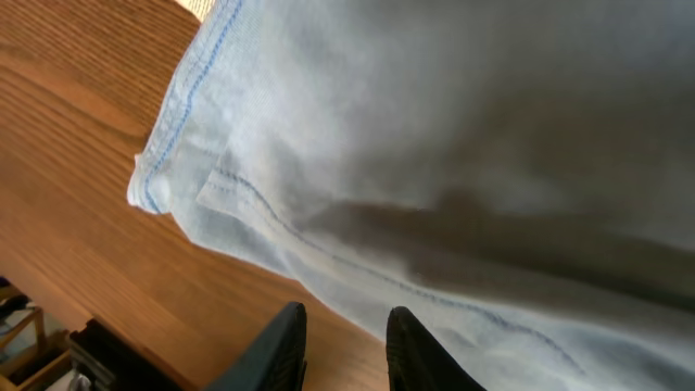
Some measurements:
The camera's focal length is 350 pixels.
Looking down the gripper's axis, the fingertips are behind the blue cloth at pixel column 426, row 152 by 30 mm.
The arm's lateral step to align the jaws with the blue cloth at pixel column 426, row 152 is 24 mm right.
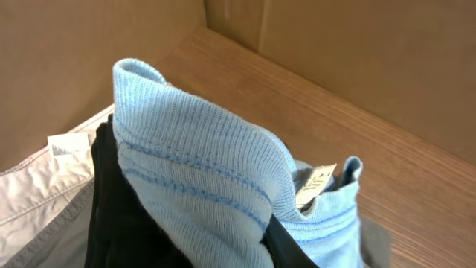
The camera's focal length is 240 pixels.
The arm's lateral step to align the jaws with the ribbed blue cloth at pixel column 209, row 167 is 8 mm left.
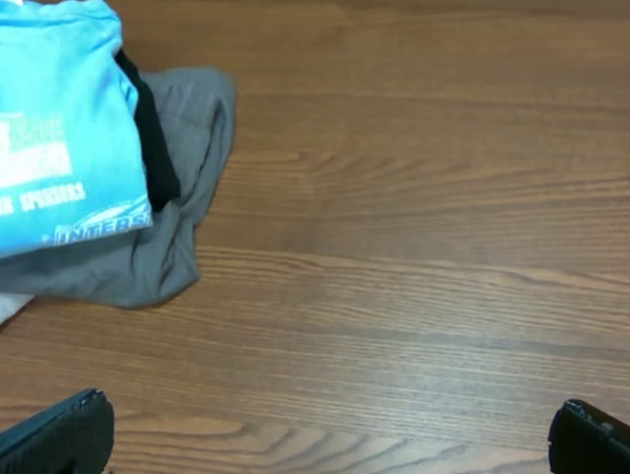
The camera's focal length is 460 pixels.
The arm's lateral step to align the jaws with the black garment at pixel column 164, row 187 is 156 mm left.
